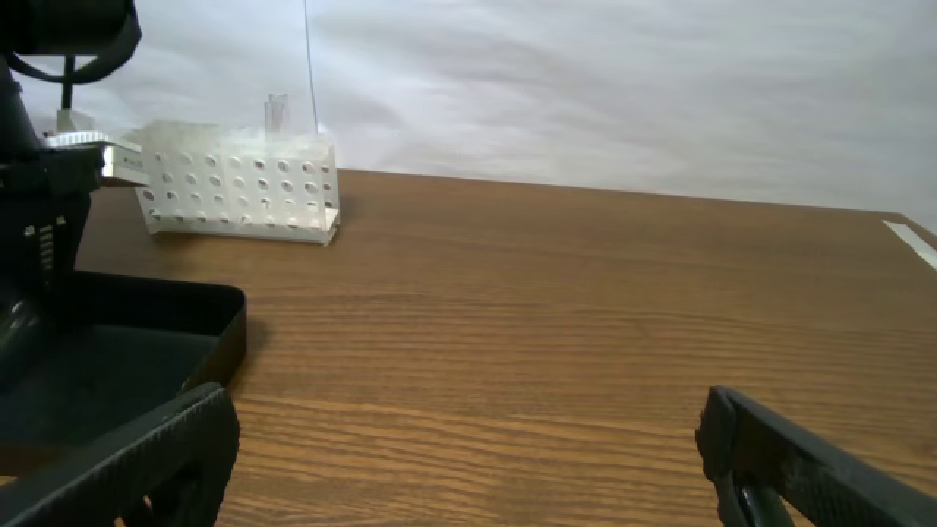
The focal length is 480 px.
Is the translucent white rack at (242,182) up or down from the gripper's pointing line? Shift down.
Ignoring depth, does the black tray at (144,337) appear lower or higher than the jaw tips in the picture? The black tray at (144,337) is higher in the picture.
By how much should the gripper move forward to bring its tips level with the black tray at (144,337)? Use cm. Something like 20.1 cm.
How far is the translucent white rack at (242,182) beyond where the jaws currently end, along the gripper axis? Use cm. About 34.8 cm.
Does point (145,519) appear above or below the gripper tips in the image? Point (145,519) appears below the gripper tips in the image.
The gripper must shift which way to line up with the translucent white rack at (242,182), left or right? For the translucent white rack at (242,182), it's left.
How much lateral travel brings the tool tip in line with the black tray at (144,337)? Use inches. 9.3 in left, more or less.
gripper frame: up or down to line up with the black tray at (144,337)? Go down.
